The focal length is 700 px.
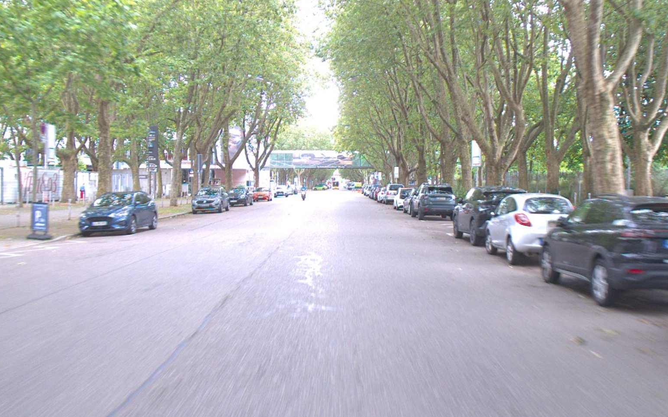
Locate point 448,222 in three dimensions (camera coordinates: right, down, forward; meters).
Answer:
(5.00, 0.60, 30.62)

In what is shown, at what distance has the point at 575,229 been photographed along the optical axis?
11115mm

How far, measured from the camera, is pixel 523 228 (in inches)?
588

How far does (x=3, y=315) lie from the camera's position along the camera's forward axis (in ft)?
29.2

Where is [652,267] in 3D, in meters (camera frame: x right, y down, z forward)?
(3.92, 0.69, 8.53)

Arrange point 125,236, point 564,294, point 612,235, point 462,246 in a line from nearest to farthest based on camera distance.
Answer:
1. point 612,235
2. point 564,294
3. point 462,246
4. point 125,236

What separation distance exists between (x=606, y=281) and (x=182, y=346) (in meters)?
6.03

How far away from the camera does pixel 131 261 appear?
49.5 ft

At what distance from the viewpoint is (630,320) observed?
28.7 ft

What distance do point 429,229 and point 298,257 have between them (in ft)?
39.8

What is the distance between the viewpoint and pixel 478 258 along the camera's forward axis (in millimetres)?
16465

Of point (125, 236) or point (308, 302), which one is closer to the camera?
point (308, 302)

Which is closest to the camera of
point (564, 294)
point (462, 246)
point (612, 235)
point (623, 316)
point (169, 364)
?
point (169, 364)

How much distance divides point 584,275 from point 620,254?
1395 mm

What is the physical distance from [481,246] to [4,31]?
59.6 ft

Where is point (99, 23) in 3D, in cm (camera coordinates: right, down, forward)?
(-813, -612, 2444)

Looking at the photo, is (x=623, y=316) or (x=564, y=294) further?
(x=564, y=294)

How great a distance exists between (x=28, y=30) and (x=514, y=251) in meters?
16.6

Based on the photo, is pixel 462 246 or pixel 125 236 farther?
pixel 125 236

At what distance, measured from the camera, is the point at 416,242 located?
20.6 metres

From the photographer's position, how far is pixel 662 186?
1311 inches

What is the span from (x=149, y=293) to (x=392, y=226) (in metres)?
18.4

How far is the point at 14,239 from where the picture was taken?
22.7 meters
